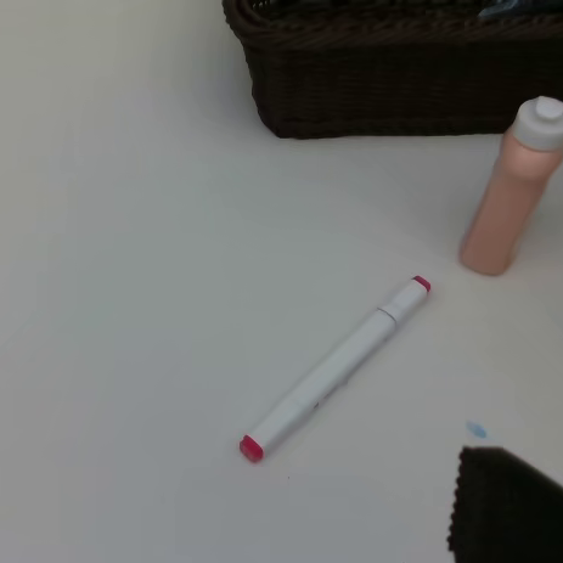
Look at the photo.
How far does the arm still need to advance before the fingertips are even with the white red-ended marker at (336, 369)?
23.5cm.
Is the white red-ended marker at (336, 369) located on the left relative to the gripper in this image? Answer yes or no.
No.
